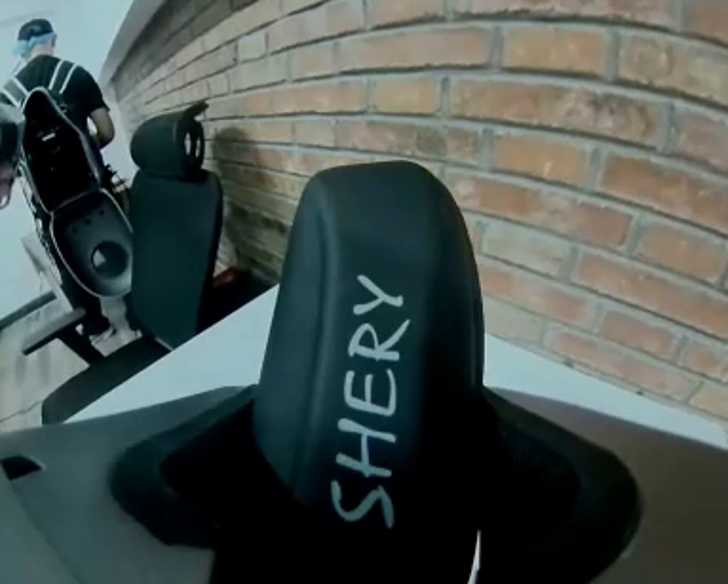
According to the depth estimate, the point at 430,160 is 35.5 cm from the camera.
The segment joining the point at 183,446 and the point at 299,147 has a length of 54.1 cm.
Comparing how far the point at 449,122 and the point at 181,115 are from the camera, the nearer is the point at 449,122.
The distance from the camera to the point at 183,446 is 7.5 cm.
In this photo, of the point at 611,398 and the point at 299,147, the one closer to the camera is the point at 611,398.
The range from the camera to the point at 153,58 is 73.5 cm.
